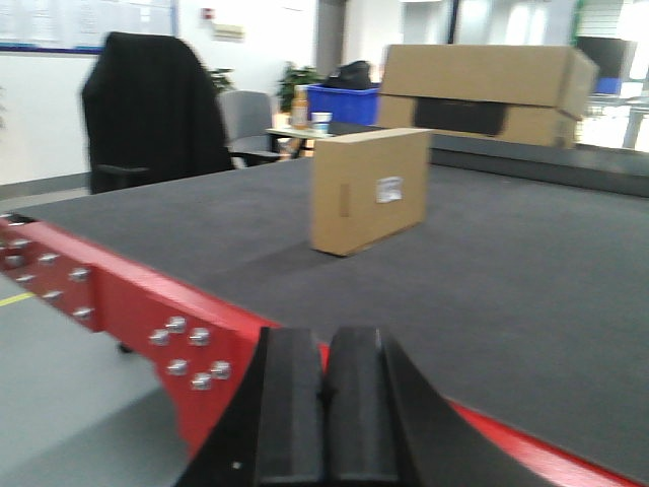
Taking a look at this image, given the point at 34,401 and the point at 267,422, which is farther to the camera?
the point at 34,401

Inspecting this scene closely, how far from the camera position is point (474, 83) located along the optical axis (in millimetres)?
1308

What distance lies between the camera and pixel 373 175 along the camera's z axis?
665 millimetres

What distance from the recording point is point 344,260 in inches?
25.16

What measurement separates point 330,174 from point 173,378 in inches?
11.77

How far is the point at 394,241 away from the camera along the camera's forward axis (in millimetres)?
712

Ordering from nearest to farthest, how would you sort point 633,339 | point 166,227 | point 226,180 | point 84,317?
point 633,339 < point 84,317 < point 166,227 < point 226,180

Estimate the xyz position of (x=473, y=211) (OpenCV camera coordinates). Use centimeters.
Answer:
(26.1, -3.1, 87.9)

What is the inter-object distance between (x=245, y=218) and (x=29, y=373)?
129.1cm

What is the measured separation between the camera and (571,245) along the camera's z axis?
730 mm

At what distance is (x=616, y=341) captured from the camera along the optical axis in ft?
1.566

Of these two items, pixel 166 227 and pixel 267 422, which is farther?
pixel 166 227

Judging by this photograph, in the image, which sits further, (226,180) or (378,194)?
(226,180)

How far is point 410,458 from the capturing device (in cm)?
7.6

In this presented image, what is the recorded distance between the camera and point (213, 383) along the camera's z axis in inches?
17.58

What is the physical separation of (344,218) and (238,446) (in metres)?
0.556

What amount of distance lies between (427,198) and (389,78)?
0.565 meters

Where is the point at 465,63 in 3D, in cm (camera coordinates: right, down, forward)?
(36.7, -42.9, 130.4)

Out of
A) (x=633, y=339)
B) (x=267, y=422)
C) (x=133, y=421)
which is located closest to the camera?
(x=267, y=422)

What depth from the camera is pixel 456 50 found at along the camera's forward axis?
1304 millimetres

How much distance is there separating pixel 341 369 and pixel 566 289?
21.67 inches

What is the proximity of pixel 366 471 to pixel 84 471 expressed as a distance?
145.0 cm

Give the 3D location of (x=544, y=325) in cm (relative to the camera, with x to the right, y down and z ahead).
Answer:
(21.7, 9.5, 50.0)
